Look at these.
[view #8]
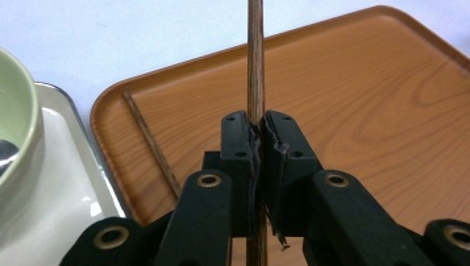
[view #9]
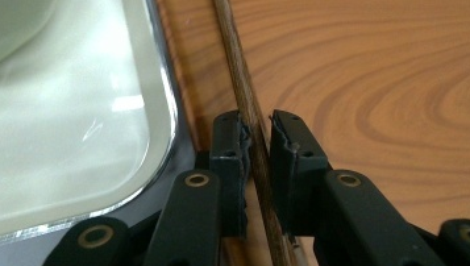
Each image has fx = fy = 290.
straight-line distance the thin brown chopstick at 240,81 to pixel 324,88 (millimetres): 43
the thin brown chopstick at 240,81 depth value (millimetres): 122
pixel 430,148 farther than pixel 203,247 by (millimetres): 91
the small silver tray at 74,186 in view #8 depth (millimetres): 169
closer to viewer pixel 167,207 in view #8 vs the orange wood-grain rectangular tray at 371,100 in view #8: pixel 167,207 in view #8
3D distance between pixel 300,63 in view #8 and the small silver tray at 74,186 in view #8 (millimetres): 212
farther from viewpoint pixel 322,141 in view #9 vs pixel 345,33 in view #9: pixel 345,33 in view #9
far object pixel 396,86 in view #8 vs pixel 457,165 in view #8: pixel 396,86 in view #8
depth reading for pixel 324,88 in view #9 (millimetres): 136
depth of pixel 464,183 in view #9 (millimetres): 143
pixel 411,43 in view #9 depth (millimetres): 163
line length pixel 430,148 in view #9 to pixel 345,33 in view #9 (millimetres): 72
